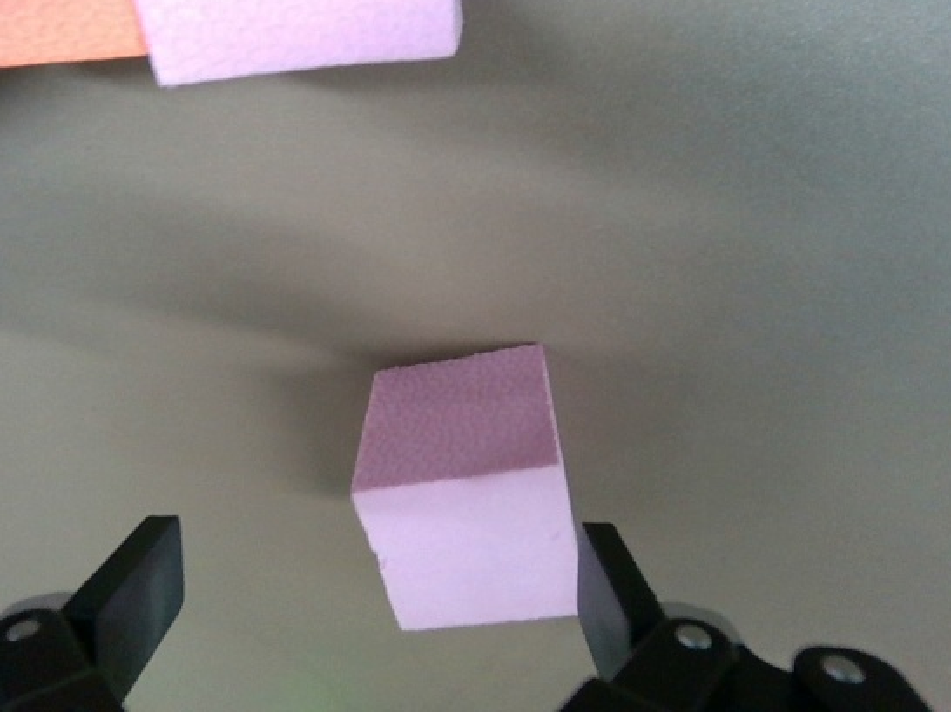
### Camera distance of the lone pink cube seen at <467, 509>? Give it in meters.
0.188

### Does reaching the lone pink cube seen at <467, 509> mean moving the hand left or right?
right

